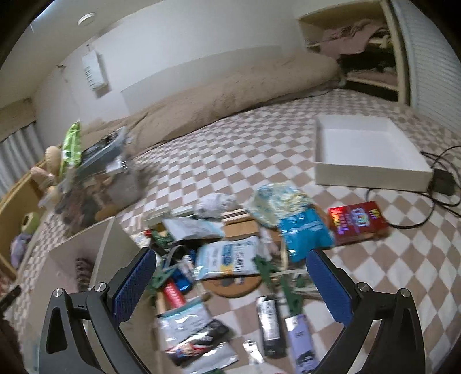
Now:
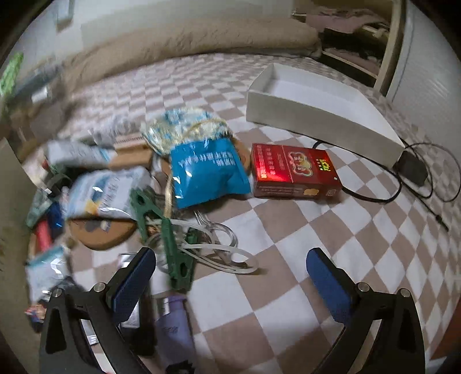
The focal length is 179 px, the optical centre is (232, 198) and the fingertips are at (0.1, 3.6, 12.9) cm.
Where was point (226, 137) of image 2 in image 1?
[311, 208]
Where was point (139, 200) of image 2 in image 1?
[262, 261]
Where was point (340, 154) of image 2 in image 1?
[385, 196]
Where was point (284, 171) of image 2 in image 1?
[352, 226]
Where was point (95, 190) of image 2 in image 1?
[224, 257]
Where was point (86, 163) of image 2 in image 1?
[203, 236]
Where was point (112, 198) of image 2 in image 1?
[241, 261]
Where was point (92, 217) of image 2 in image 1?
[226, 276]
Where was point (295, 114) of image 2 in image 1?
[352, 174]
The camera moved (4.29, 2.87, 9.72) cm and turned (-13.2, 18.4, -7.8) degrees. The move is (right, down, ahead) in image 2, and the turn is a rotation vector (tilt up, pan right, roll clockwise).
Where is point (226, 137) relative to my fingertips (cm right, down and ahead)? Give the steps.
In image 1: (311, 208)
Lens distortion: too large to triangulate
Estimated depth ≈ 18.9 cm
Right of the camera ≈ -0.6 cm
Down from the camera ≈ -6.7 cm
From the fingertips = (right, down, depth) - fingertips = (-0.6, -6.7, 18.9) - (0.1, 3.6, 12.9) = (-0.7, -10.3, 6.0) cm
Is that point where the fingertips would close? no
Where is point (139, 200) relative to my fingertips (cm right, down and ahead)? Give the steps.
In image 1: (262, 261)
Lens distortion: too large to triangulate
Estimated depth ≈ 14.0 cm
Right of the camera ≈ -8.1 cm
Down from the camera ≈ 0.2 cm
From the fingertips = (right, down, depth) - fingertips = (-8.1, 0.2, 14.0) - (0.1, 3.6, 12.9) = (-8.2, -3.4, 1.1) cm
Is that point where the fingertips would close? no
